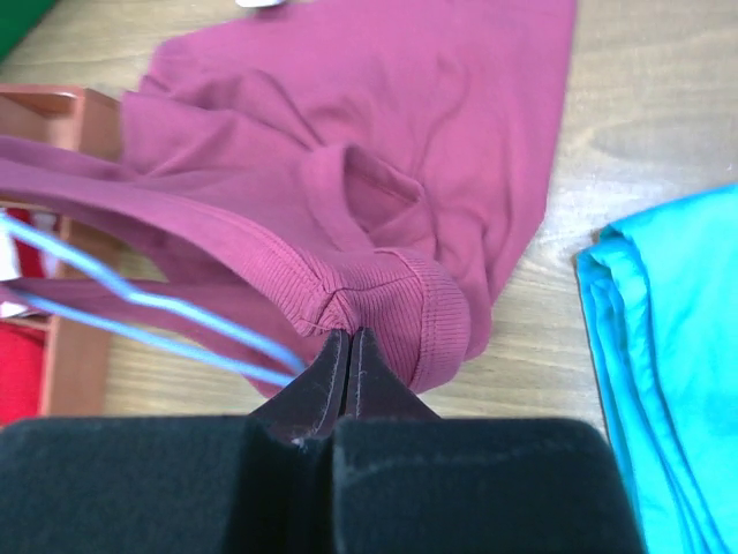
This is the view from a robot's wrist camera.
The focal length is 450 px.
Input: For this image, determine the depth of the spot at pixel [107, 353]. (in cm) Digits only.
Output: 36.3
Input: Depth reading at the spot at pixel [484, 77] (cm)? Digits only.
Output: 27.8
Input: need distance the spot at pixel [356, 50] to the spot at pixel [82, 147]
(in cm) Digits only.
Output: 20.5
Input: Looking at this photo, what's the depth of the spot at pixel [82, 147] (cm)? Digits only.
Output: 31.7
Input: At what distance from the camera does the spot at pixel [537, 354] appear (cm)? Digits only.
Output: 27.8
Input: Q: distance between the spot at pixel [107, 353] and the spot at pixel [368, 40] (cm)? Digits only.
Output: 31.2
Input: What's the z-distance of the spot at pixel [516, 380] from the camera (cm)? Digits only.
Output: 28.1
